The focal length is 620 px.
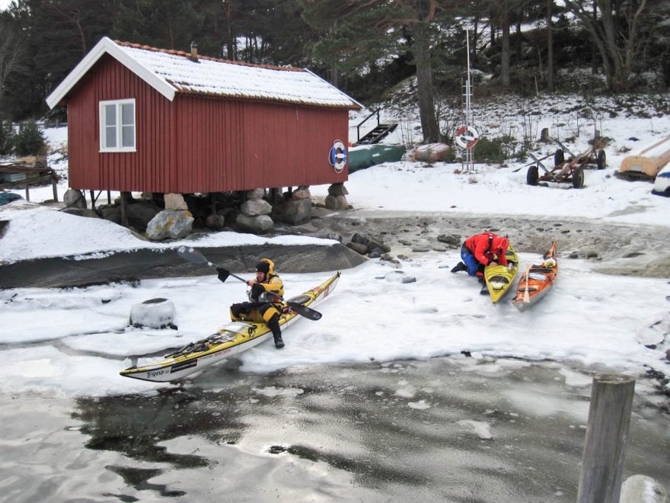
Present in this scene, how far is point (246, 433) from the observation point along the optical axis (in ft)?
19.1

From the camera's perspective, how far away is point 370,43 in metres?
22.3

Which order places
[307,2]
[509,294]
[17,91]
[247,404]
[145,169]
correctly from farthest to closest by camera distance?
[17,91]
[307,2]
[145,169]
[509,294]
[247,404]

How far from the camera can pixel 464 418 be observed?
6.09 metres

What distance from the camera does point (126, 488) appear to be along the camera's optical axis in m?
4.82

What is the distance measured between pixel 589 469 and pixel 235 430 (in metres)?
3.46

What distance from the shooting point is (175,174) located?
12.8 m

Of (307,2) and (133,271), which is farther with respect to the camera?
(307,2)

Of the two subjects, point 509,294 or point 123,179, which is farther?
point 123,179

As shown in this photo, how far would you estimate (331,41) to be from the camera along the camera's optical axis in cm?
2203

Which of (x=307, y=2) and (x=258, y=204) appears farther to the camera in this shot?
(x=307, y=2)

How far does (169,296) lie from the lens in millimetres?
10453

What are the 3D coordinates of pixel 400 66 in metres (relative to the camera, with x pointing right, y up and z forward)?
(4.10, 11.50, 38.75)

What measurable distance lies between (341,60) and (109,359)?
17.8 m

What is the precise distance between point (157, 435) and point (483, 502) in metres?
2.98

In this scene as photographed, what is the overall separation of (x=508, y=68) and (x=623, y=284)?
81.5 feet

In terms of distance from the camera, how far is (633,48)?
1110 inches

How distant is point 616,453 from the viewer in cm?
330

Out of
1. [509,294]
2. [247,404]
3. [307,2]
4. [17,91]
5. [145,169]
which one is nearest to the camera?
[247,404]

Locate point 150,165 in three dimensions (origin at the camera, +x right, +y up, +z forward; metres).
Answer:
(-3.88, 1.80, 13.06)

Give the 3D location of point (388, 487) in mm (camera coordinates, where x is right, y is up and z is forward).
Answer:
(418, -1833, 4840)

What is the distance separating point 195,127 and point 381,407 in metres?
8.62

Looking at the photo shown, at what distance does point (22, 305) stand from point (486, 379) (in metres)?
7.18
